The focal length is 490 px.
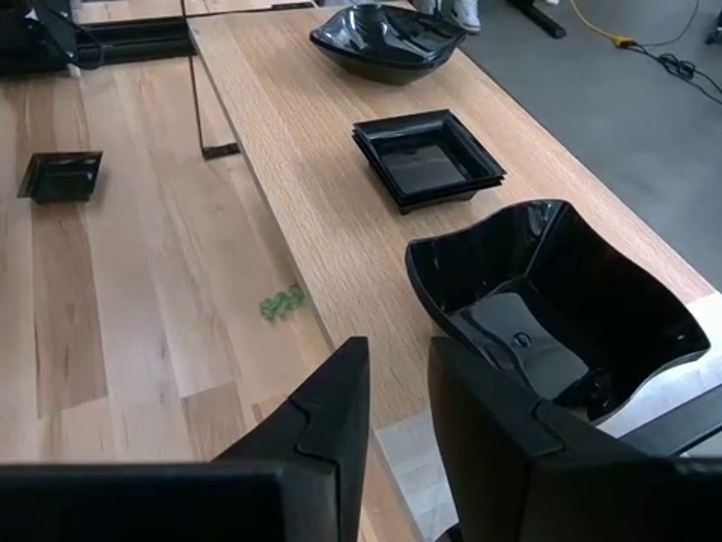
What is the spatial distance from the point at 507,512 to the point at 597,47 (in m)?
3.316

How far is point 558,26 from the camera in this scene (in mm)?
2863

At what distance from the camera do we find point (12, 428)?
305mm

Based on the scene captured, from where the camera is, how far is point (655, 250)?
261mm

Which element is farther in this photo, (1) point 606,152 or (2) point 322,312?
(1) point 606,152

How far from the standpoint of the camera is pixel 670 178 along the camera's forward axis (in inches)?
80.49

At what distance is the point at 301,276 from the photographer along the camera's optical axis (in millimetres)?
224

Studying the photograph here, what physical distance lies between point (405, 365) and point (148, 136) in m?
0.432

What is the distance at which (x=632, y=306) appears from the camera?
0.193 metres

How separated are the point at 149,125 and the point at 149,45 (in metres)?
0.155

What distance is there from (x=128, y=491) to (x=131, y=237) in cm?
42.5

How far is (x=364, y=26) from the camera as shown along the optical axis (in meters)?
0.337

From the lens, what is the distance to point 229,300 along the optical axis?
38.6cm

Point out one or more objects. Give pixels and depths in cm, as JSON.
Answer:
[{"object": "angular plate", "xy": [560, 307], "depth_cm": 21.4}]

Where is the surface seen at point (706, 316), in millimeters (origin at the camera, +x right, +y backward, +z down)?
(165, -233, 22)

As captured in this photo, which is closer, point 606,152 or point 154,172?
point 154,172

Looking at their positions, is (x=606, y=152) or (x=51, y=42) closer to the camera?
(x=51, y=42)

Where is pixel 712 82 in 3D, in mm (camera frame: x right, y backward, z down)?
(1910, -2641, -1027)
